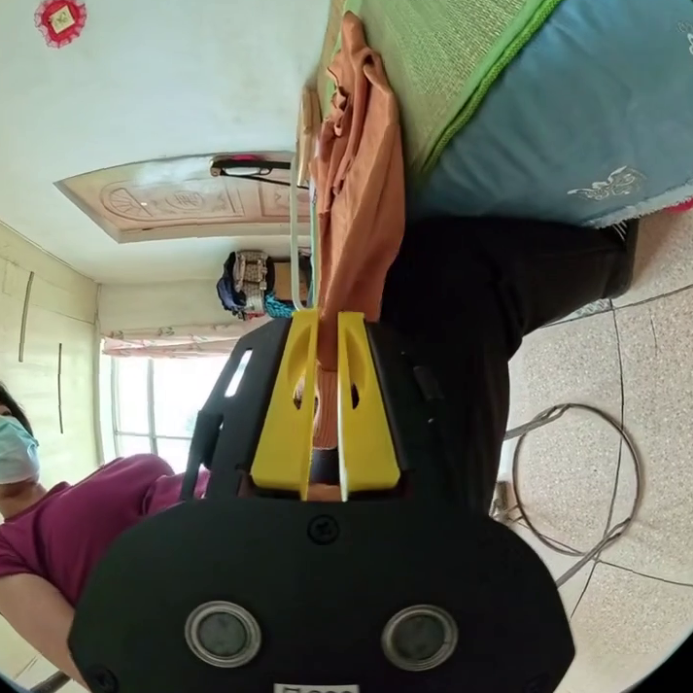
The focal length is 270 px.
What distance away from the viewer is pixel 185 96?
28.72 inches

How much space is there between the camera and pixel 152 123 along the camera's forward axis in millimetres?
817

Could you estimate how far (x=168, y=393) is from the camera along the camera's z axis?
3066 mm

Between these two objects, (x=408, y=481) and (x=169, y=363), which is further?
(x=169, y=363)

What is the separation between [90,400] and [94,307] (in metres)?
1.246

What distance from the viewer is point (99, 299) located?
268.9cm

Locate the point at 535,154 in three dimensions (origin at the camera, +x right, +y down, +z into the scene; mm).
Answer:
(160, -151, 159)

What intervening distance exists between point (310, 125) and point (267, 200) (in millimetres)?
1155

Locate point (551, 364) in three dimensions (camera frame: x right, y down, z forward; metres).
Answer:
(0.563, 0.063, 0.638)

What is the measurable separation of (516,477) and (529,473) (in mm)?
54

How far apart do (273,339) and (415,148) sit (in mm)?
253

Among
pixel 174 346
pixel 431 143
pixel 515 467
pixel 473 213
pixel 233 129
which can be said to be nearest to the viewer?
pixel 431 143

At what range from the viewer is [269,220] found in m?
2.082

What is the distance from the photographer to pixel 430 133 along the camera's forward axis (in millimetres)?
197

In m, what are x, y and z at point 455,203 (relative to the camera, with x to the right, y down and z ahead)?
(0.122, -0.152, 0.261)

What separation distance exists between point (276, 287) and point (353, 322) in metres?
2.543

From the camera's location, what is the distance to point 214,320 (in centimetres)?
302.3

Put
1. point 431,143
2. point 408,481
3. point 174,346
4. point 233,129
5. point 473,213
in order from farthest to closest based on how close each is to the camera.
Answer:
point 174,346 > point 233,129 > point 473,213 > point 431,143 > point 408,481

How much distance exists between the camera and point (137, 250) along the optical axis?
209.3cm

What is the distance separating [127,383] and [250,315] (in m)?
2.111

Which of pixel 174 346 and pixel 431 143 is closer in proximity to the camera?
pixel 431 143

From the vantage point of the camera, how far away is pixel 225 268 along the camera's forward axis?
7.476 feet

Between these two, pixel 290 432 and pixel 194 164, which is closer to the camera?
pixel 290 432
